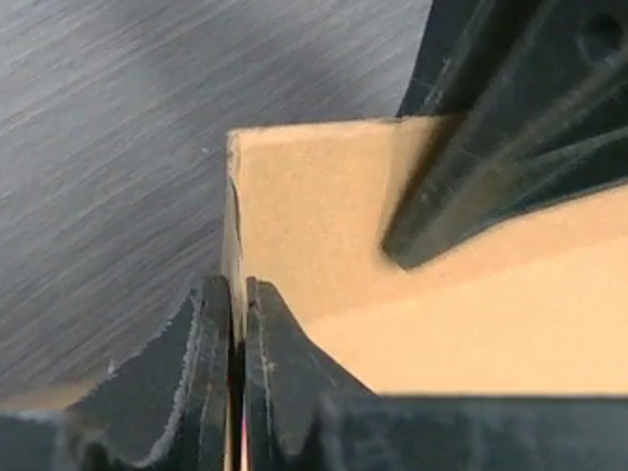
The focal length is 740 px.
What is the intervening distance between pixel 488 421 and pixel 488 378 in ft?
0.59

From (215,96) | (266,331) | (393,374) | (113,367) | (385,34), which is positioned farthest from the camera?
(385,34)

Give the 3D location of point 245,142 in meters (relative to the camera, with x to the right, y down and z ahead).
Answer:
(-0.015, -0.020, 0.156)

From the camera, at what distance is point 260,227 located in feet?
0.55

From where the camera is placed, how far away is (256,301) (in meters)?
0.13

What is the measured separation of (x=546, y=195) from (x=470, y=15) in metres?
0.05

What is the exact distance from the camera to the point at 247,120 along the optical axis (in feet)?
1.10

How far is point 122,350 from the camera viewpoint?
29.8 centimetres

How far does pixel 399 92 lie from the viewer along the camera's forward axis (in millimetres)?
362

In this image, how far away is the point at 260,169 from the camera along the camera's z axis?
16.0cm

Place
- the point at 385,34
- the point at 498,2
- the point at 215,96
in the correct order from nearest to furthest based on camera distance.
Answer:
the point at 498,2 < the point at 215,96 < the point at 385,34

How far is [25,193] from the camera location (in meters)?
0.30

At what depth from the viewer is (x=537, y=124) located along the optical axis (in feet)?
0.51

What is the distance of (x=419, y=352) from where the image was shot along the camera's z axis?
8.01 inches

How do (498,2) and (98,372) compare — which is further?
(98,372)

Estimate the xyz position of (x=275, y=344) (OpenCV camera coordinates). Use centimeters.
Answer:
(-0.6, 1.5, 10.3)

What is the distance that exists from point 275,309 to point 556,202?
0.319 feet

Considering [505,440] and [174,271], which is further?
[174,271]

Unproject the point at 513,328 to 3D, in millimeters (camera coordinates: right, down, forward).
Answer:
(56, 26, 216)

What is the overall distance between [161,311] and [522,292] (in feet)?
0.49

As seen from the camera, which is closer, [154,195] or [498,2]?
[498,2]

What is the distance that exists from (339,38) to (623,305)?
190 millimetres

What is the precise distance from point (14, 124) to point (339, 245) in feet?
0.61
